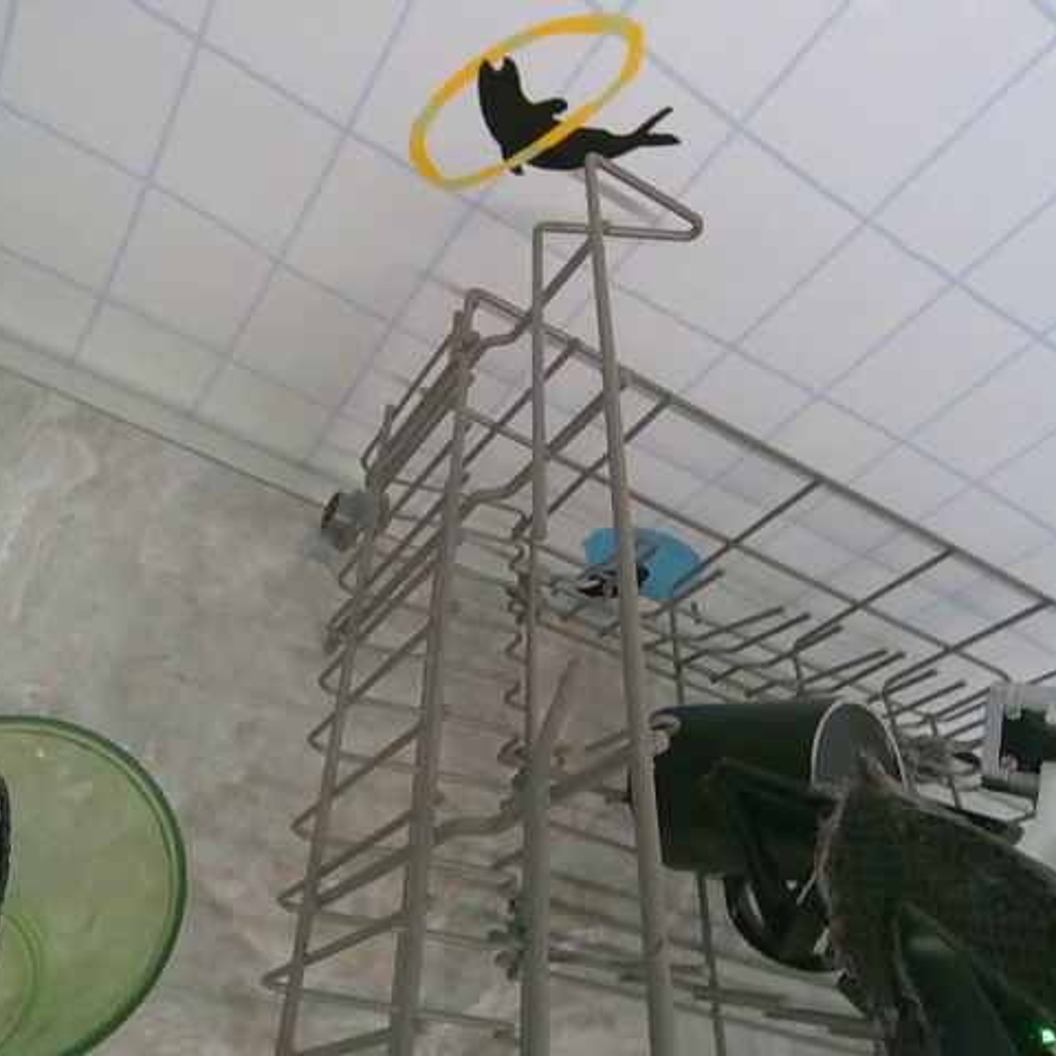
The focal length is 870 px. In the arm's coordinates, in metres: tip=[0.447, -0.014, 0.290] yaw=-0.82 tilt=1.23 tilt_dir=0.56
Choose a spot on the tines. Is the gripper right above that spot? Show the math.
Tines: pixel (643, 799)
Where the gripper would land: (108, 1041)
Gap right in the image ≈ 0.080 m
Gap up in the image ≈ 0.037 m
Image right, in the arm's axes = (cos(yaw), sin(yaw)) = (cos(-0.82), sin(-0.82)) = (0.682, -0.731)
Image up, in the arm's axes = (-sin(yaw), cos(yaw)) = (0.731, 0.682)
Move = gap right * image right + gap up * image up = 0.080 * (0.682, -0.731) + 0.037 * (0.731, 0.682) = (0.082, -0.033) m
New position = tip + move = (0.447, -0.014) + (0.082, -0.033) = (0.529, -0.047) m
Length of the move = sqrt(0.082^2 + (-0.033)^2) = 0.088 m
Lined up (within 0.02 m)? 0.088 >= 0.02, so no
